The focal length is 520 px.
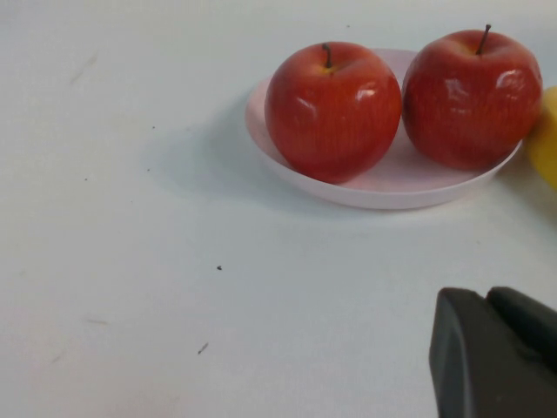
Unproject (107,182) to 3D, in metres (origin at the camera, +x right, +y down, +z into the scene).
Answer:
(-0.111, -0.022, 0.350)

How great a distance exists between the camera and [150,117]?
1.338 feet

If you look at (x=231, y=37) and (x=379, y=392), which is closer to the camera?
(x=379, y=392)

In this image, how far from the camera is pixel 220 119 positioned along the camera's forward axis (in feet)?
1.305

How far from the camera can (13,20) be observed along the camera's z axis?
1.883ft

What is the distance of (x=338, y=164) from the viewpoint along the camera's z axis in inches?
11.59

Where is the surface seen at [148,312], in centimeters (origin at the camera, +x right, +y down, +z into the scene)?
(-6.4, 4.9, 26.8)

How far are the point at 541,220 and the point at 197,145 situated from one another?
0.738 ft

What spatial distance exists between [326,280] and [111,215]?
141 mm

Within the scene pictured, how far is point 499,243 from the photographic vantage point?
287 millimetres

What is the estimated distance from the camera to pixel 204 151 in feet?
1.210

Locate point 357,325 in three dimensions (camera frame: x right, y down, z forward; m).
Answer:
(0.040, 0.053, 0.254)

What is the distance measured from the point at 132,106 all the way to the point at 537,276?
312 millimetres

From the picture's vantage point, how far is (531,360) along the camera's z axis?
8.2 cm

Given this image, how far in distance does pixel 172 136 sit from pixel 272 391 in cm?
21.9

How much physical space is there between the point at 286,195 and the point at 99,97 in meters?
0.204

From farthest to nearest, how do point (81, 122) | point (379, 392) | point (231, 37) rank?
point (231, 37) → point (81, 122) → point (379, 392)

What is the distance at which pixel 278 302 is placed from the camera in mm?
267

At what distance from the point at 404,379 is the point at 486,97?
15.2 cm

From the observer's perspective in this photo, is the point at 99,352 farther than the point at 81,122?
No

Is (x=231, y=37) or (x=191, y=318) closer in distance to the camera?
(x=191, y=318)

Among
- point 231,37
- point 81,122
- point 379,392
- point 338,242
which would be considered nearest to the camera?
point 379,392

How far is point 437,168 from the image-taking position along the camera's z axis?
0.335 metres
